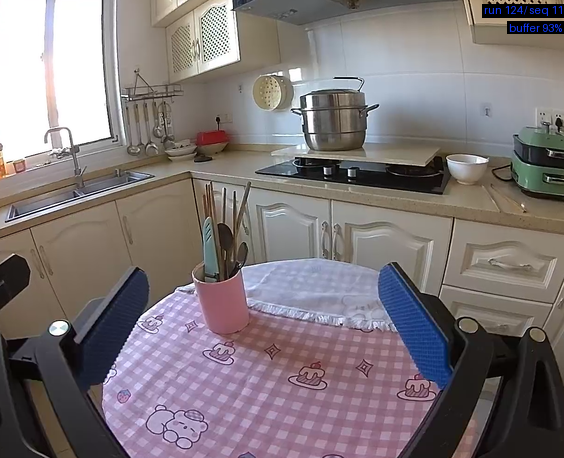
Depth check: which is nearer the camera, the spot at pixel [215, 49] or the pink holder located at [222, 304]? the pink holder located at [222, 304]
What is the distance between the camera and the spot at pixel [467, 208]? 25.5 inches
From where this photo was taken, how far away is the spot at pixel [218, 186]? 51.0 inches
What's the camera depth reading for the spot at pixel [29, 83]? 40.9 inches
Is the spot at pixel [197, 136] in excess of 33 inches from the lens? yes
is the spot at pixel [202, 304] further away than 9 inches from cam yes
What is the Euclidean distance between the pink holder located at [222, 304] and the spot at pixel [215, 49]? 57.2 inches
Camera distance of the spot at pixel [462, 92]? 37.4 inches
